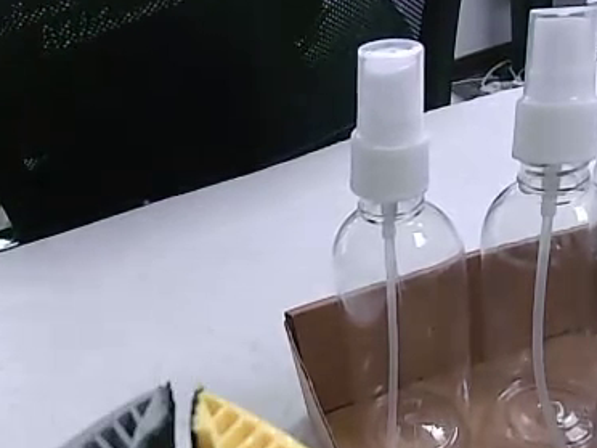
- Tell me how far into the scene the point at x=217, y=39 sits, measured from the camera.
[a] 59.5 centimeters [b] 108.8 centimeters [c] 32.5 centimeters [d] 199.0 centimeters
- [a]
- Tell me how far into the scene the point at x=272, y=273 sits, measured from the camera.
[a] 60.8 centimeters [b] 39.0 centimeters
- [b]
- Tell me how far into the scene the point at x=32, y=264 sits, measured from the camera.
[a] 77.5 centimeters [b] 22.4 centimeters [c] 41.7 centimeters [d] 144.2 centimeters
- [c]
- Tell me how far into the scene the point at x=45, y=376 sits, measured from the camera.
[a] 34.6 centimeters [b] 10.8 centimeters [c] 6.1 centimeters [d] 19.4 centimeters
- [a]
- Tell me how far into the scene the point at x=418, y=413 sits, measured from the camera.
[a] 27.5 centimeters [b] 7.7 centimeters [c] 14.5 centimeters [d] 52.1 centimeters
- [a]
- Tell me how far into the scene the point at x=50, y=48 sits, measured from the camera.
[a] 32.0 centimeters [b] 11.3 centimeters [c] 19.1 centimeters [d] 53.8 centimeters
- [d]
